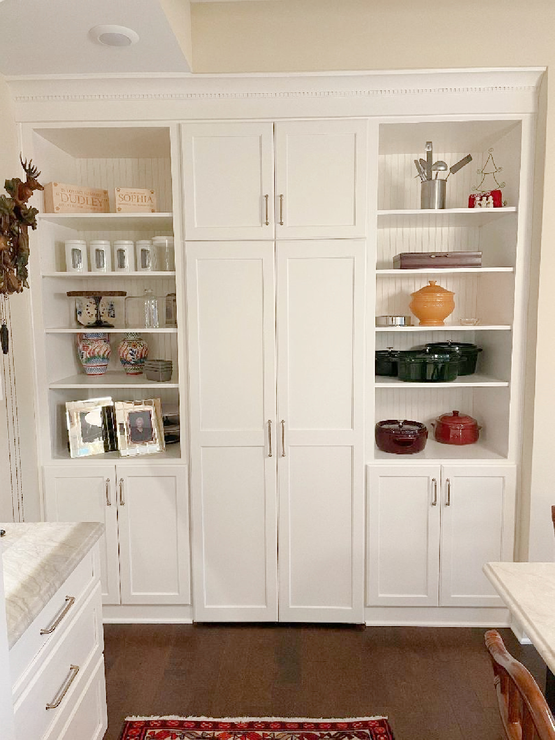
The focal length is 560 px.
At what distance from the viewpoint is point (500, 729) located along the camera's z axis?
2.11 metres

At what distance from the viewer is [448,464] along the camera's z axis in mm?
2725

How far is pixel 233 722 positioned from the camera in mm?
2162

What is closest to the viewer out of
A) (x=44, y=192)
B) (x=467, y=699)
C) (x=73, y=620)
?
(x=73, y=620)

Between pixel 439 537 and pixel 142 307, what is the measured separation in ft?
6.54

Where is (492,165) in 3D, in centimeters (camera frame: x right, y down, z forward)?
(113, -108, 294)

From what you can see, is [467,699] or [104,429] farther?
[104,429]

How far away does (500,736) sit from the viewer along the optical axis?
2.09 m

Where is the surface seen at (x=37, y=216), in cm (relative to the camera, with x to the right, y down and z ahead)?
(-115, -74, 268)

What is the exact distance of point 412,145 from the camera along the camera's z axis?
9.49ft

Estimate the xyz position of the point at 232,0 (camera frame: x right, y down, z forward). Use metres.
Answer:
(-0.20, -1.64, 2.47)

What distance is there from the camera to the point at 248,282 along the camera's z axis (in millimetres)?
2637

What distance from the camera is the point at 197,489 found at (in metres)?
2.74

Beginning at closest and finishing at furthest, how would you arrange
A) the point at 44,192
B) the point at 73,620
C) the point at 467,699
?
1. the point at 73,620
2. the point at 467,699
3. the point at 44,192

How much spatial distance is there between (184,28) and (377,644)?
292cm

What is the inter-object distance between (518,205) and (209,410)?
174cm

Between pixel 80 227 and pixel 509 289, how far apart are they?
2.24 m

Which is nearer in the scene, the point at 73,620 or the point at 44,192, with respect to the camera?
the point at 73,620

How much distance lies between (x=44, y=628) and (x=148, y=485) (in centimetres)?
130

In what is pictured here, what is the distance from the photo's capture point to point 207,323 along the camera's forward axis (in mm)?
2666

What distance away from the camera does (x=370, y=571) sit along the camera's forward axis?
9.07ft

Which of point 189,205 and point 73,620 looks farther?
point 189,205

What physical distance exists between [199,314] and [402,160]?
142 centimetres
